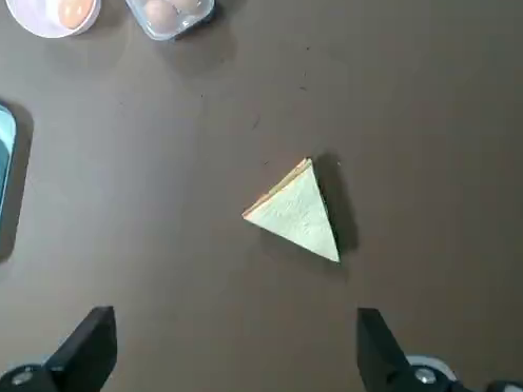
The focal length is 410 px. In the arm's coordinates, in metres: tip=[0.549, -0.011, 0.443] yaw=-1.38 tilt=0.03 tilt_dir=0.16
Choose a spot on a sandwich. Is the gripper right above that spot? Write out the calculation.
Sandwich: pixel (296, 215)
Going straight down, the gripper lands at: (256, 181)
Offset right in the image ≈ 0.054 m
Offset up in the image ≈ -0.042 m
Image right, in the arm's axes = (cos(yaw), sin(yaw)) = (cos(-1.38), sin(-1.38)) = (0.190, -0.982)
Image up, in the arm's axes = (-sin(yaw), cos(yaw)) = (0.982, 0.190)
Move = offset right · image right + offset up · image up = 0.054 · (0.190, -0.982) + (-0.042) · (0.982, 0.190) = (-0.031, -0.061) m
Target = tip + move = (0.549, -0.011) + (-0.031, -0.061) = (0.518, -0.072) m
Distance to move = √((-0.031)² + (-0.061)²) = 0.068 m
Lined up (within 0.02 m)? 0.068 ≥ 0.02, so no
